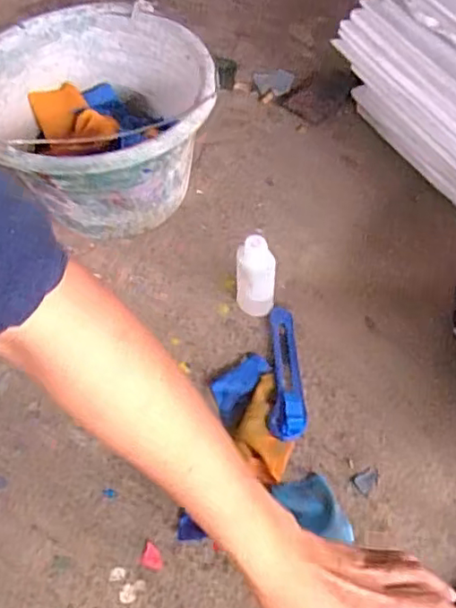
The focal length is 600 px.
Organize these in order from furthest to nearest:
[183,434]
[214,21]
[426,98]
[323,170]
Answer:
[214,21]
[323,170]
[426,98]
[183,434]

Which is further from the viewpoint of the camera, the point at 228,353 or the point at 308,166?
the point at 308,166

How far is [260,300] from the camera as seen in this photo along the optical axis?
573 millimetres

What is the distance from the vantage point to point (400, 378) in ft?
1.87

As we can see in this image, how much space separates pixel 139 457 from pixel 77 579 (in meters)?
0.25

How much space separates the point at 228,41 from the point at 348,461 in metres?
0.63

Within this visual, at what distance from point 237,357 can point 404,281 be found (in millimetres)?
194

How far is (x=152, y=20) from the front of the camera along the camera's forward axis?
2.046 feet

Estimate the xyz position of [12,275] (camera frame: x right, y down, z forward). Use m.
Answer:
(-0.089, -0.013, 0.254)

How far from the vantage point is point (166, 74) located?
651 mm

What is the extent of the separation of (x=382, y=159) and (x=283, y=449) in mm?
374

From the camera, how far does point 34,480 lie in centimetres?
54.1

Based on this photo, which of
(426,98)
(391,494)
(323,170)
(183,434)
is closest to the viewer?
(183,434)

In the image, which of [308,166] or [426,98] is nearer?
[426,98]

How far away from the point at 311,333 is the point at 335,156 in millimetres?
250

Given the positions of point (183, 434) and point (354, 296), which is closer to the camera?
point (183, 434)

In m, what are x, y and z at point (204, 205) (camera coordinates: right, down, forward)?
(-0.026, -0.117, 0.697)

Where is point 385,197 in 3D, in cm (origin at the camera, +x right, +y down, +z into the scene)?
(18.1, -12.3, 67.3)

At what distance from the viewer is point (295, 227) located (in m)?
0.66

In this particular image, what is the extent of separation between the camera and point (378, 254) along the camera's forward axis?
63.7cm

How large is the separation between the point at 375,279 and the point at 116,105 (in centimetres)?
35.3

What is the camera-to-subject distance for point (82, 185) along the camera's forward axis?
0.56 meters

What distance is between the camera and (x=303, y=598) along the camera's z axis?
1.197 ft
